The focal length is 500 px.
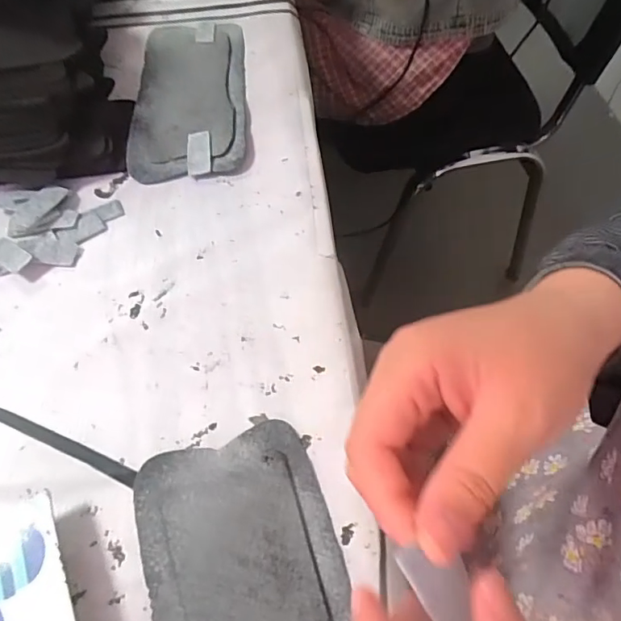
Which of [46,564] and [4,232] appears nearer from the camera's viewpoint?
[46,564]

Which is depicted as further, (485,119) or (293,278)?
(485,119)

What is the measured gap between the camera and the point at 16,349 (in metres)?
0.332

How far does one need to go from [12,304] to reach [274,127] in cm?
25.8

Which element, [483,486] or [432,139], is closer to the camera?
[483,486]

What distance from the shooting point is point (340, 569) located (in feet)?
0.833

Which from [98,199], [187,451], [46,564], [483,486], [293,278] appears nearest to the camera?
[483,486]

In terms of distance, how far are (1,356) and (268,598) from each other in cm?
23.2

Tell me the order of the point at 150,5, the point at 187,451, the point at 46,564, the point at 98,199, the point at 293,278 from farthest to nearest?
the point at 150,5 > the point at 98,199 > the point at 293,278 > the point at 187,451 > the point at 46,564

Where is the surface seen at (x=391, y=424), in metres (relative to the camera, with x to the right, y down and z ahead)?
(0.028, 0.040, 0.174)

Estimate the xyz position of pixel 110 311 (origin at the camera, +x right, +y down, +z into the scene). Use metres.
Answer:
(-0.140, 0.001, 0.347)

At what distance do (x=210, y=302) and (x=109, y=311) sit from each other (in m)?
0.071

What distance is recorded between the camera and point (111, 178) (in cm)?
41.5

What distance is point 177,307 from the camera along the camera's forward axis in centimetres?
34.4

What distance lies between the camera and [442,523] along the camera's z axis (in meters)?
0.160

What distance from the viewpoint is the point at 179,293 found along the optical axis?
1.149 feet

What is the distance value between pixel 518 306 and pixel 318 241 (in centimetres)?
18.7

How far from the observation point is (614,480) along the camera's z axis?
25.2 centimetres

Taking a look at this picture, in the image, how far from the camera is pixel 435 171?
36.50 inches

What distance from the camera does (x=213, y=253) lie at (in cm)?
37.1

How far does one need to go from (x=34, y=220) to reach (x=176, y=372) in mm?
171

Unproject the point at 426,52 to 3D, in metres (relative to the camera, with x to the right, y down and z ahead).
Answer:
(0.182, -0.406, 0.781)

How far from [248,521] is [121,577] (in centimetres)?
7.1
